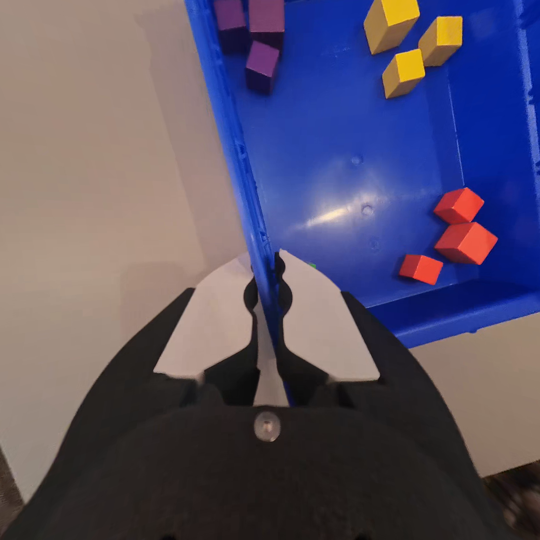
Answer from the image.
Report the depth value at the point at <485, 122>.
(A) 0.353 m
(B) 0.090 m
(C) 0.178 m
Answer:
C
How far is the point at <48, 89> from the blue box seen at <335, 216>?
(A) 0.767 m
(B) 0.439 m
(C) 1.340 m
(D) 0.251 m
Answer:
D
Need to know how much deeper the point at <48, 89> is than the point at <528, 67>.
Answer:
0.028 m.
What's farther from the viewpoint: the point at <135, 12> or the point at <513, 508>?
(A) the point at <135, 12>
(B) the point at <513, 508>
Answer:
B
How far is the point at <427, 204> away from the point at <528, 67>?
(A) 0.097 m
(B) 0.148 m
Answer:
A
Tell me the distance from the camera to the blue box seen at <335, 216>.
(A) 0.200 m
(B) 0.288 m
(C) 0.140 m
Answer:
A
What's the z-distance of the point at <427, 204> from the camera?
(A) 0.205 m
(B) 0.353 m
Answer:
A
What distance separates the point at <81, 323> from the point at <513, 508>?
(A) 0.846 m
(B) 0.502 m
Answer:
B
